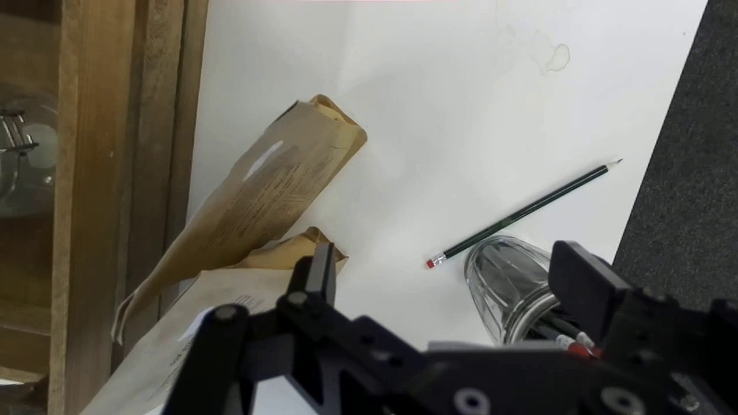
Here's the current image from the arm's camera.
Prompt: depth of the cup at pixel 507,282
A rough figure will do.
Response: 10 inches

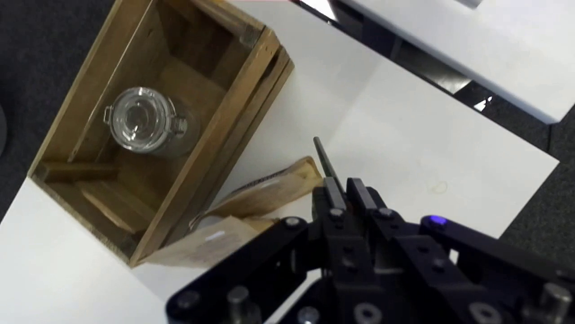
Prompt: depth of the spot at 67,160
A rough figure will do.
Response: 19 inches

